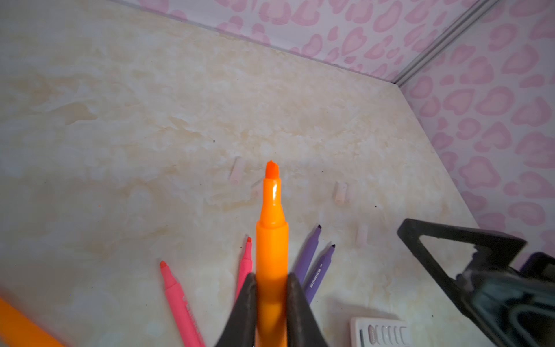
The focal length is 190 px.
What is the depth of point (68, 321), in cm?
16.5
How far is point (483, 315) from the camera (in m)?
0.08
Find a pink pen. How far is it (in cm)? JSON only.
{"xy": [186, 323], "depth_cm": 18.6}
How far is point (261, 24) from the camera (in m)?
0.45
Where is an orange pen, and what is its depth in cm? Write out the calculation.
Pixel: (272, 227)
Edge pixels: (255, 253), (287, 254)
Size in the image = sqrt((287 - 255)^2 + (254 - 253)^2) = 32 px
Actual size: about 1.3 cm
Depth = focal length * actual size / size in the image = 190 * 1.3 / 32 = 7.7 cm
